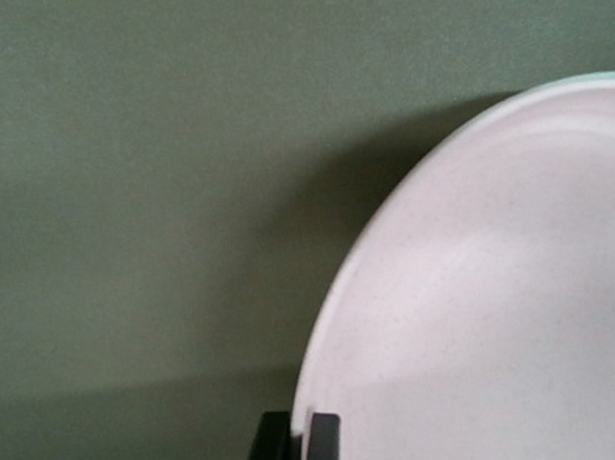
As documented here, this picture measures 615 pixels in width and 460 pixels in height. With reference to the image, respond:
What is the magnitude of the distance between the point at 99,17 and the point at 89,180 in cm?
4.6

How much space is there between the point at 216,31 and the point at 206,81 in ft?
0.048

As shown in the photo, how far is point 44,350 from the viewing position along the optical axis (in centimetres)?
18.5

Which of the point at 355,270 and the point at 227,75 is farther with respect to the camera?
the point at 227,75

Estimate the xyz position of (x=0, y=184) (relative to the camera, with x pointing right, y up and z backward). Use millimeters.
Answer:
(-87, 13, -176)

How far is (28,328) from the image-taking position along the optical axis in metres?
0.183

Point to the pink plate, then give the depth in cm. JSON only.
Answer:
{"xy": [584, 348], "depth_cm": 19.6}

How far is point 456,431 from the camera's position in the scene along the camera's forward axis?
0.618 ft

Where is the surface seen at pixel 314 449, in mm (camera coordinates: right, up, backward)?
(2, -51, -139)

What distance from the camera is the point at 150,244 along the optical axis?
0.186m

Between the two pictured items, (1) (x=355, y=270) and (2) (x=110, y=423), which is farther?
(2) (x=110, y=423)

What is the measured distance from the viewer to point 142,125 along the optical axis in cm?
18.0

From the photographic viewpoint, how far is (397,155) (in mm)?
194

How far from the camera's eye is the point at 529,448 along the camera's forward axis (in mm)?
197

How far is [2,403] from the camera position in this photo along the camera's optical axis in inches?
7.29

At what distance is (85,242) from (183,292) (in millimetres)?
32
